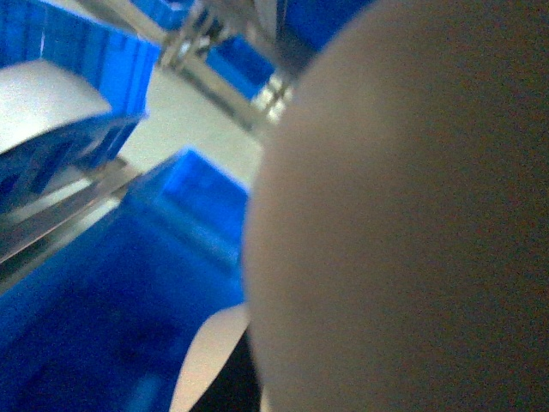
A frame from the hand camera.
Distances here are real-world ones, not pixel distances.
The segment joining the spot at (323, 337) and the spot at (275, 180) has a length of 30 mm.
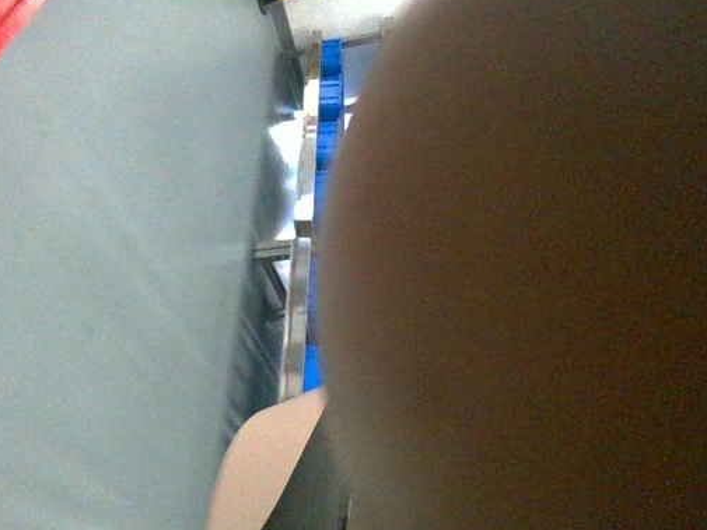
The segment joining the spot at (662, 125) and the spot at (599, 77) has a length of 7 mm.
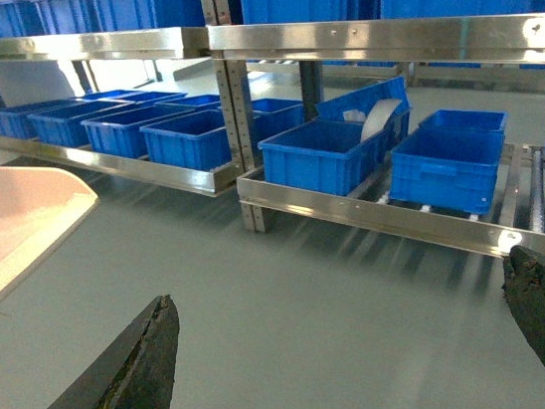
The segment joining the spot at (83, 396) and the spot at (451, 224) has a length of 1265 mm.
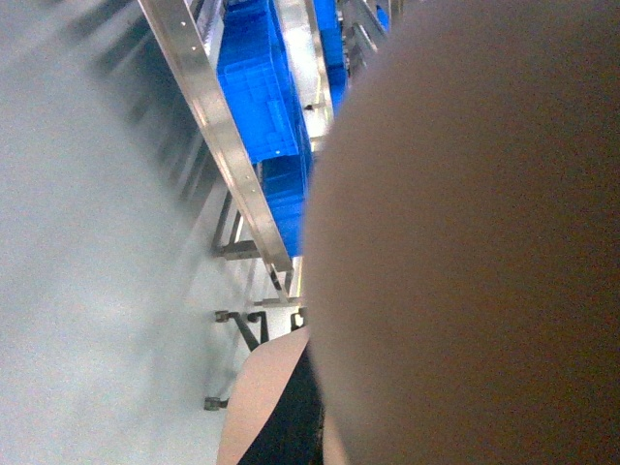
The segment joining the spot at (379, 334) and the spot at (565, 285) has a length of 23 mm.
